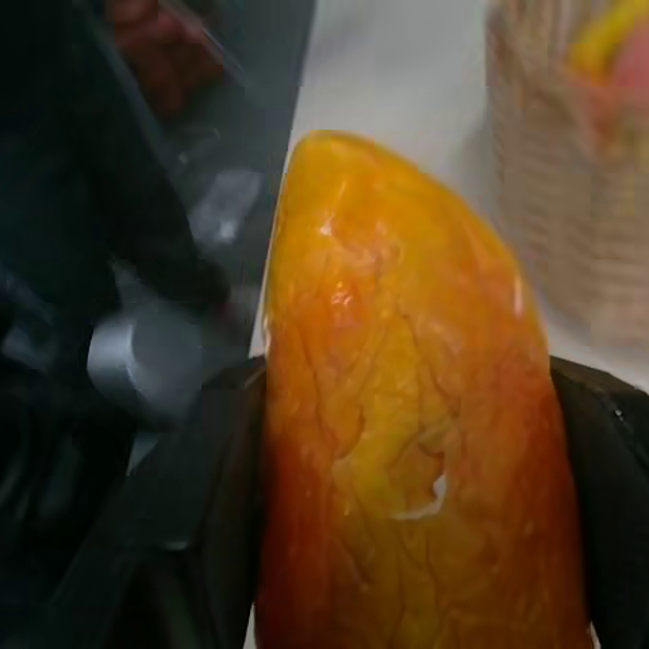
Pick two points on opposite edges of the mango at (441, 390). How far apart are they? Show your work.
Real size ≈ 4.1 cm
Endpoints: (268, 390), (553, 390)
Apparent size = 553 - 268 = 285 px
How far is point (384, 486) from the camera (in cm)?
6.5
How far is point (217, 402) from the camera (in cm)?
7.1
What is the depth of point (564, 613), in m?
0.067
